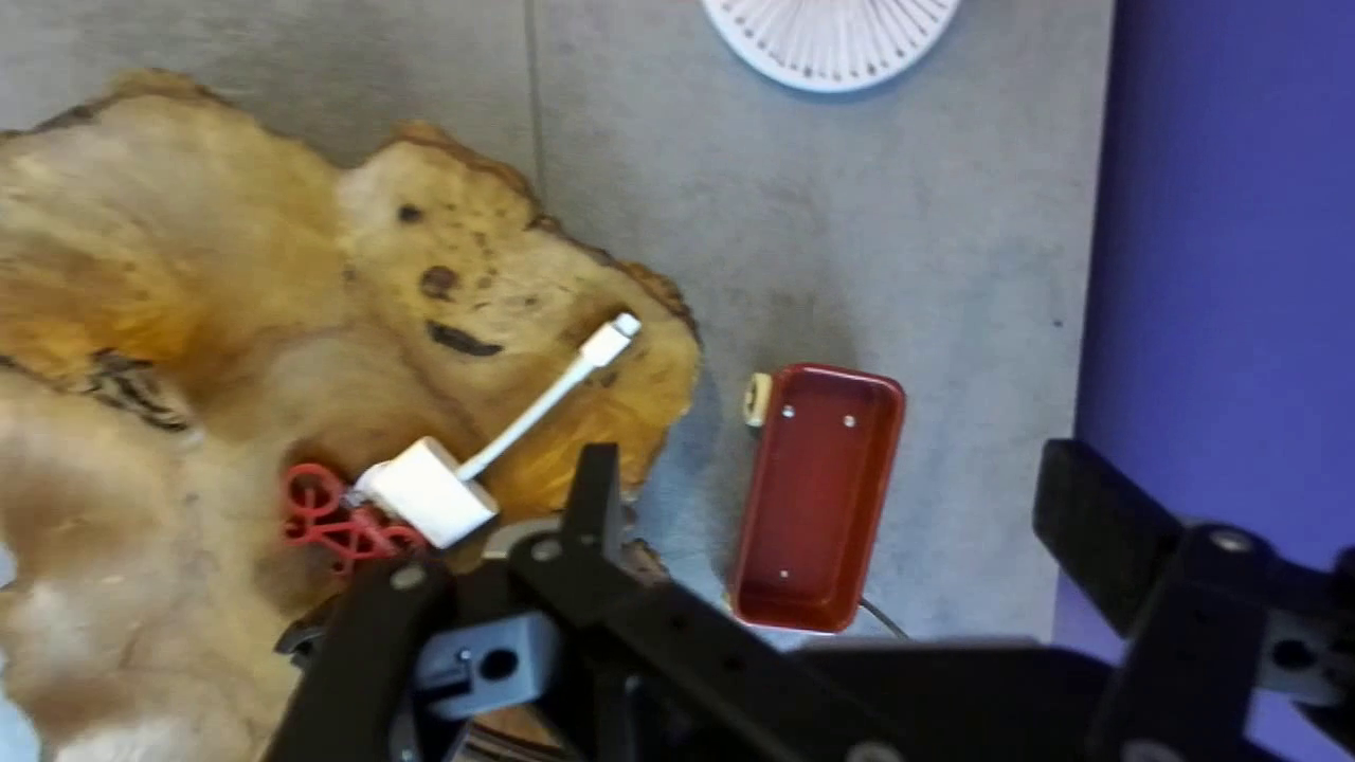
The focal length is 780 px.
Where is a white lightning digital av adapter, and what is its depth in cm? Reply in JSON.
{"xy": [430, 493], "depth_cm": 27.7}
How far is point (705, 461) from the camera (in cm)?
31.5
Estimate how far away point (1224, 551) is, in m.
0.112
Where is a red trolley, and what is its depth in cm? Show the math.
Position in the image: (821, 497)
Edge pixels: (749, 488), (881, 510)
Apparent size = √((881 − 749)² + (510 − 488)²) = 134 px
Physical size ≈ 5.6 cm
Depth = focal length × physical size / apparent size = 780 × 5.6 / 134 = 32.6 cm
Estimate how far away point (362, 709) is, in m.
0.084
